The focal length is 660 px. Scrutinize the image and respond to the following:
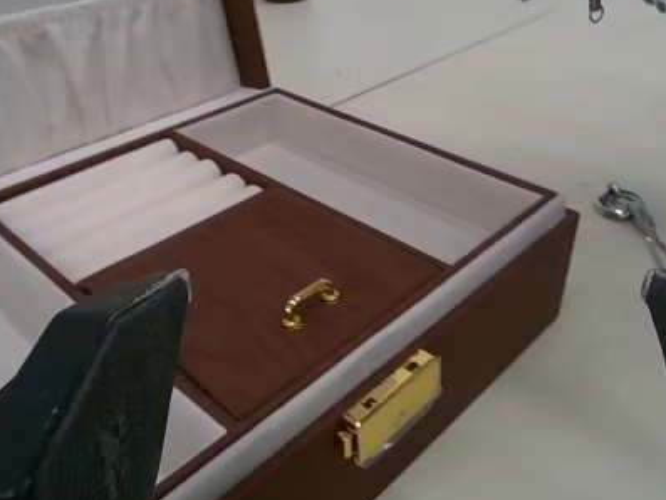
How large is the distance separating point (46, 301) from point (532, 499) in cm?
16.5

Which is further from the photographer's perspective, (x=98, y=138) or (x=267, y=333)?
(x=98, y=138)

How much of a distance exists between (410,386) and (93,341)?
120 millimetres

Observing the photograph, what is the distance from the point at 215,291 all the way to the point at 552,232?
121 millimetres

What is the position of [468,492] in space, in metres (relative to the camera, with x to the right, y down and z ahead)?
(0.042, 0.075, 0.206)

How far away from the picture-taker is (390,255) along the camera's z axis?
0.210 metres

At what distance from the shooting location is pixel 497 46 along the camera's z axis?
1.811 ft

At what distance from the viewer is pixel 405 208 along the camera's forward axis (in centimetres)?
29.0

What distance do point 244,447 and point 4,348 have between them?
114mm

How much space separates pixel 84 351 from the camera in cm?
7.1

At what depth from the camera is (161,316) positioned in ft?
0.301

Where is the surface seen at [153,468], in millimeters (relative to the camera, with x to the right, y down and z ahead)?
(-23, 28, 87)

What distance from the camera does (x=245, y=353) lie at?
0.571ft

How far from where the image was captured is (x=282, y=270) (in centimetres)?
20.3

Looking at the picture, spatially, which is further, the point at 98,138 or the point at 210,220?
the point at 98,138

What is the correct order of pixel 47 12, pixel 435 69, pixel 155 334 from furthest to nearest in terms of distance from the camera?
pixel 435 69 → pixel 47 12 → pixel 155 334

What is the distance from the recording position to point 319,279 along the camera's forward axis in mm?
199

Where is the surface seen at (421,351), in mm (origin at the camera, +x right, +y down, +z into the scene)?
(25, 28, 186)

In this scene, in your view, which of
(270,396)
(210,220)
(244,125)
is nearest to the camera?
(270,396)

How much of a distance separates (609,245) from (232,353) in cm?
21.1

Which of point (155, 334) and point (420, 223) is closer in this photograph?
point (155, 334)

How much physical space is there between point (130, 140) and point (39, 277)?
0.107 m

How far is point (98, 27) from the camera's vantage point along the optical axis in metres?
0.287
